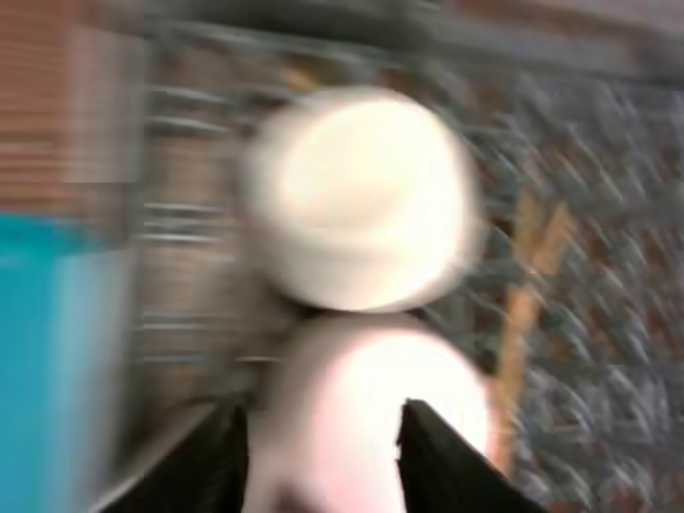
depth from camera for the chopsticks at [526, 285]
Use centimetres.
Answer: ~33.2 centimetres.
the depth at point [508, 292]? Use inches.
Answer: ~12.9 inches.
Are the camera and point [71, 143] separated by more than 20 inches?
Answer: Nope.
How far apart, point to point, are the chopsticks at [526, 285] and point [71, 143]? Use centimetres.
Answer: ~31.4 centimetres.
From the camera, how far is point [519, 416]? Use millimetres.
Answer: ~319 millimetres.
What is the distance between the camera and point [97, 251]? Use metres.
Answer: ~0.273 metres.
